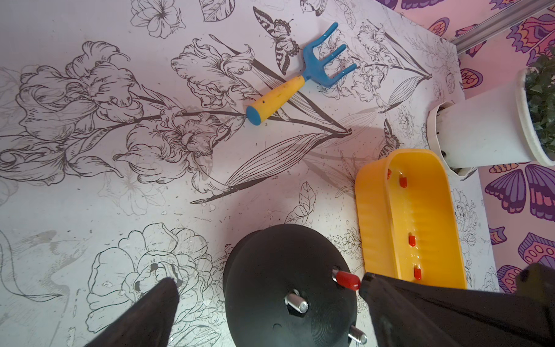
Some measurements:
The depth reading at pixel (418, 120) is 18in.
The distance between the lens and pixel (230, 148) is 10in.
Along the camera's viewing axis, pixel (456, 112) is 17in out.
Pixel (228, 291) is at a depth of 7in.
